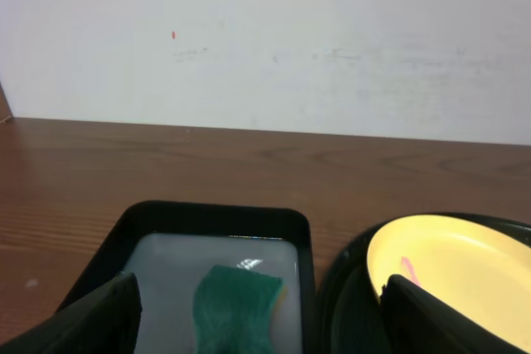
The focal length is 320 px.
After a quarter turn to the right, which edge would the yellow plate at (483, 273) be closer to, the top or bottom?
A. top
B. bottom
B

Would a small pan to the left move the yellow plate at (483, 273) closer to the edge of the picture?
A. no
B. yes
B

